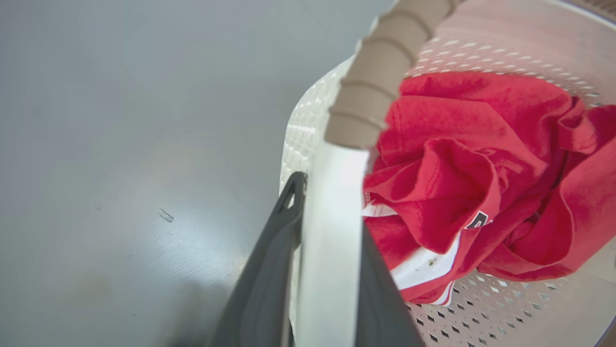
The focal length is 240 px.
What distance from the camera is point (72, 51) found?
291 mm

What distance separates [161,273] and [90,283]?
0.096m

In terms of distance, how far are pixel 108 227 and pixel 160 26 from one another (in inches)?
11.99

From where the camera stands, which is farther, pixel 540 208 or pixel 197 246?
pixel 197 246

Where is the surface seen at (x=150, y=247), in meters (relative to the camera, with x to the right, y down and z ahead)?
(-0.249, 0.131, 0.369)

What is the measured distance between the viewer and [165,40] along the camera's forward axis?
32.6cm

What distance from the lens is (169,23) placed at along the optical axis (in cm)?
32.3

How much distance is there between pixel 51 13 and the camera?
0.274 m

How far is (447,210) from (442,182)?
20 millimetres

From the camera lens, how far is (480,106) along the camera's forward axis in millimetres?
170

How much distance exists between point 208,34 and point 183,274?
0.382 meters

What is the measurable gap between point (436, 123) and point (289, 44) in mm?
294

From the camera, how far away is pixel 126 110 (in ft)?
1.071

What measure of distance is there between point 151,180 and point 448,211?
38.8 cm

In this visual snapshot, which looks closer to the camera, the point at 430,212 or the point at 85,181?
the point at 430,212

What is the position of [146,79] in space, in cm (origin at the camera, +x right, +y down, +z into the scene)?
(-22.7, -12.2, 32.7)

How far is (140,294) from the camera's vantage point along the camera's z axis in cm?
35.6

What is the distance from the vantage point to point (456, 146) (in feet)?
0.523

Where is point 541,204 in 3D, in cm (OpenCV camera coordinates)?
(19.8, 3.3, 19.1)

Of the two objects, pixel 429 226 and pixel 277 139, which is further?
pixel 277 139

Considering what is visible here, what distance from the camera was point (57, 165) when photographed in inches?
12.18
